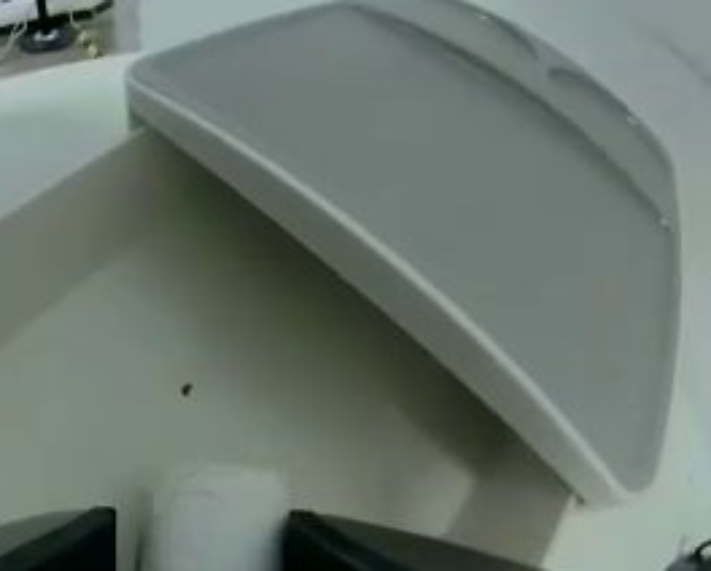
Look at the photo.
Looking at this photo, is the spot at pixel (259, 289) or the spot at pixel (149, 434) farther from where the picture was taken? the spot at pixel (259, 289)
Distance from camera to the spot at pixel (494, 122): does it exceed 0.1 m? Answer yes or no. Yes.
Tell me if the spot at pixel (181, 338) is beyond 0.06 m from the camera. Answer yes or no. Yes.
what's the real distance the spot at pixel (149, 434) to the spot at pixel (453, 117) Around 0.167 m, point to point.
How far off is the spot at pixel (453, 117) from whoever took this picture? I'd say 0.165 m.
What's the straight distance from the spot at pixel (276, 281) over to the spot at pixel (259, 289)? Looks like 0.008 m.
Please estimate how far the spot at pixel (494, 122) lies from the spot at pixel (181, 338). Roughly 0.156 m in a straight line.
